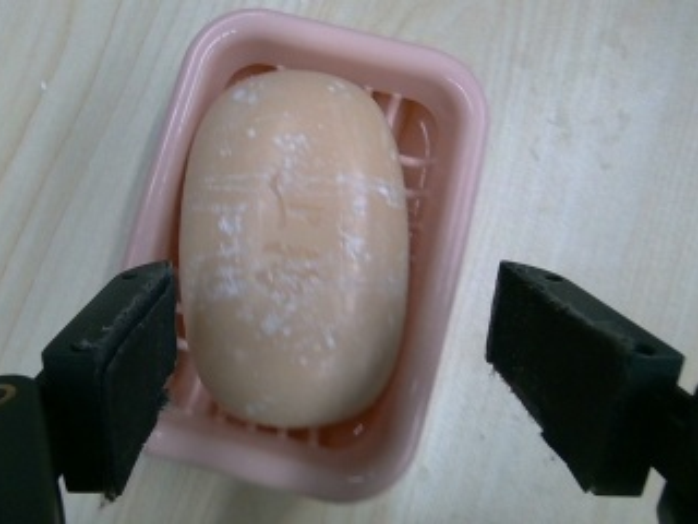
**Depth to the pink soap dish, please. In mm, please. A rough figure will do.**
122

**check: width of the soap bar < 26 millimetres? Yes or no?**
no

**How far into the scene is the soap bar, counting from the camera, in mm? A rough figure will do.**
110

